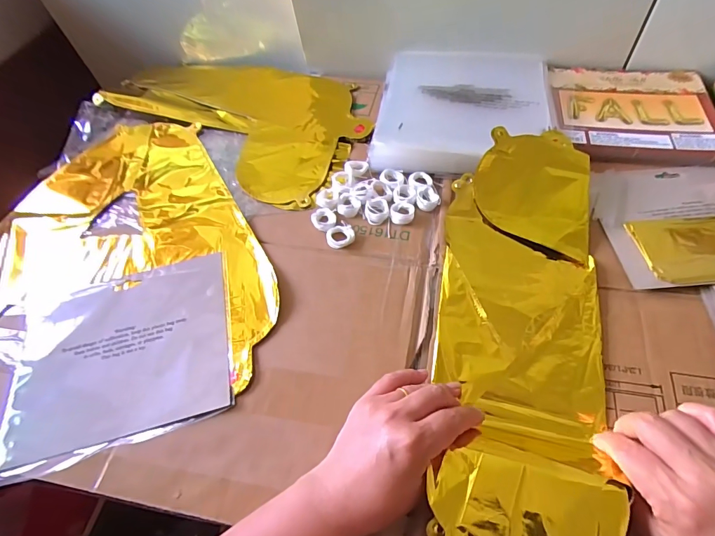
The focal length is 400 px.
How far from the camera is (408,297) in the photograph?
1.297ft

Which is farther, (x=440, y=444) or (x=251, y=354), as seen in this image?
(x=251, y=354)

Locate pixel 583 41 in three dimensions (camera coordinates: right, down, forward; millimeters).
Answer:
(311, -311, 534)

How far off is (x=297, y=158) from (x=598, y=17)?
17.32 inches

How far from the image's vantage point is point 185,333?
0.406m

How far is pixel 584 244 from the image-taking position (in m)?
0.395

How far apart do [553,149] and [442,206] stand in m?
0.136

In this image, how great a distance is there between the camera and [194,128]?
1.907ft

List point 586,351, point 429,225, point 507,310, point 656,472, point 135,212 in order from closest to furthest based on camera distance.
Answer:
point 656,472, point 586,351, point 507,310, point 429,225, point 135,212

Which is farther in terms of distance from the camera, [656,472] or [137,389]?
[137,389]

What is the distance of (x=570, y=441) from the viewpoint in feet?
1.005

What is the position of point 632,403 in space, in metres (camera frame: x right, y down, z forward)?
(0.227, 0.111, 0.317)

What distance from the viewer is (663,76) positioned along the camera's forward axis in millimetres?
521

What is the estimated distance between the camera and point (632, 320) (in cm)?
35.3

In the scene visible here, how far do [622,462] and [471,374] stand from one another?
0.121m

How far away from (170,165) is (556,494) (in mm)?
553

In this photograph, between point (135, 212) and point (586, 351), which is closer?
point (586, 351)

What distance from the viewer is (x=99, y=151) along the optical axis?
0.587 metres

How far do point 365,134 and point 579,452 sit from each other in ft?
1.393

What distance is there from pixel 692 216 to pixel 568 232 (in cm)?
13.2

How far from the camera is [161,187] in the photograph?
1.728 feet

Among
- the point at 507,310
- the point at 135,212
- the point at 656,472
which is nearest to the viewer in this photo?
the point at 656,472

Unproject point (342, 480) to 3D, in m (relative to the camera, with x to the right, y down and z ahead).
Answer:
(-0.009, 0.142, 0.271)
